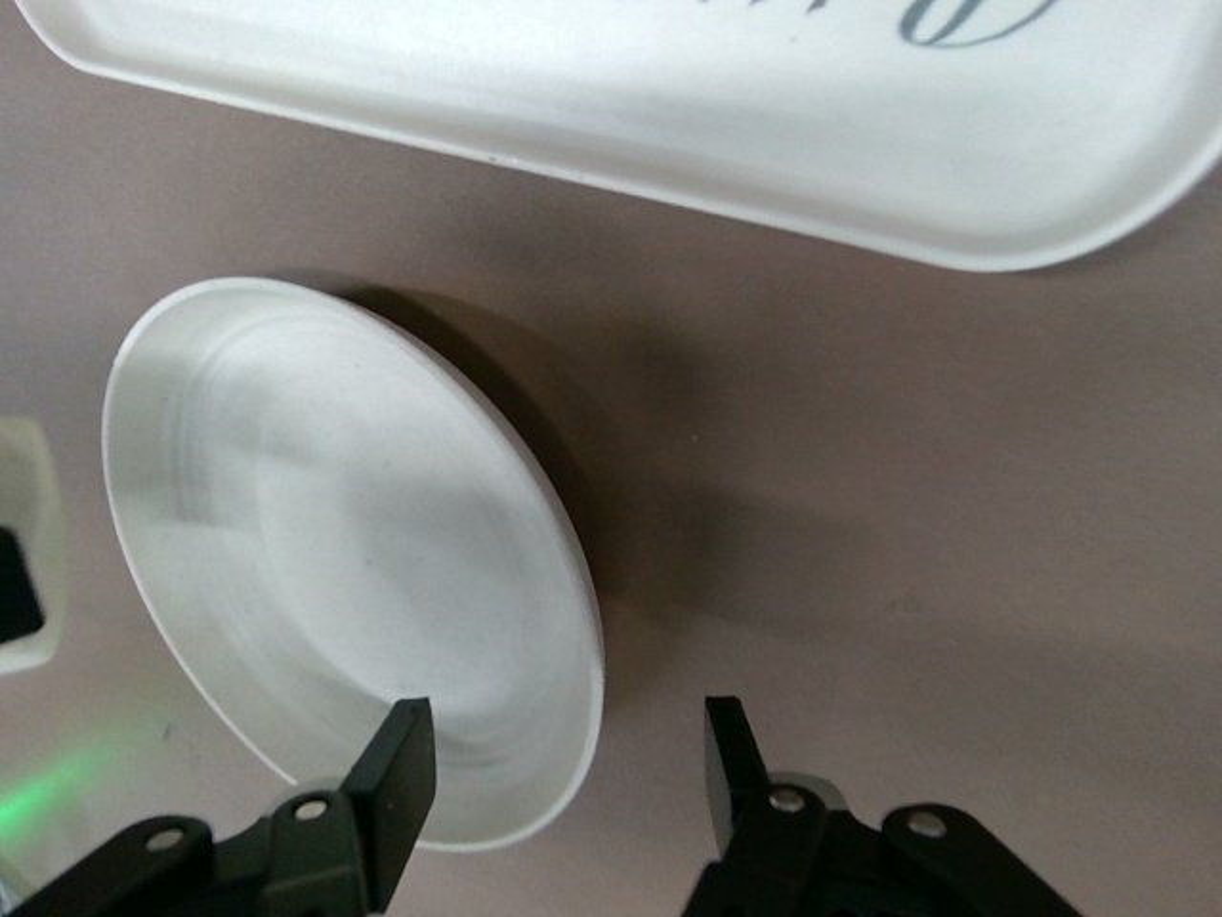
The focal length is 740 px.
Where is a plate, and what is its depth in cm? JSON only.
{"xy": [346, 535], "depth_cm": 24.8}
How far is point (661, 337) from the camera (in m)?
0.179
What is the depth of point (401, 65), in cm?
17.5
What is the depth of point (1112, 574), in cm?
15.4
